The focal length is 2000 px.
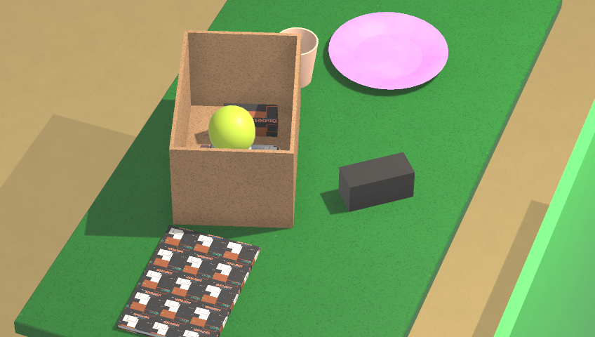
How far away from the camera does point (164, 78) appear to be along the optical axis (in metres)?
4.895

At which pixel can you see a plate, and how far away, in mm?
(388, 50), 3641 mm

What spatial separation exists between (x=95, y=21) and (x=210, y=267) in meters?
1.929

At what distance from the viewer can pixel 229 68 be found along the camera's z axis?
346.9 centimetres

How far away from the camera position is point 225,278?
321.9 centimetres

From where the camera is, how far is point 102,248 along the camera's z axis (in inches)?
129.11

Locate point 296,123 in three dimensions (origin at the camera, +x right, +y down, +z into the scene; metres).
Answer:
(-0.002, -0.075, 3.305)

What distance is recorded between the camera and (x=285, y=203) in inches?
129.06

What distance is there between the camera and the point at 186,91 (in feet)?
11.231

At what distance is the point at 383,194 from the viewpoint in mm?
3343

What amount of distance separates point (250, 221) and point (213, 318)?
0.724ft

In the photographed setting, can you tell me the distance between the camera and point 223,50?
344.1 centimetres

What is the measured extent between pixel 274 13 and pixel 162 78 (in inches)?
47.62

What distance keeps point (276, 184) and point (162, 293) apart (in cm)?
25.7

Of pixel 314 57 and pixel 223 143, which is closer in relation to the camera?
pixel 223 143

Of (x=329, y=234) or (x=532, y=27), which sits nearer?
(x=329, y=234)

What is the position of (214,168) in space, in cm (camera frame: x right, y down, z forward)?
(-13.4, -0.1, 322.9)

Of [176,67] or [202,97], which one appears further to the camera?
[176,67]
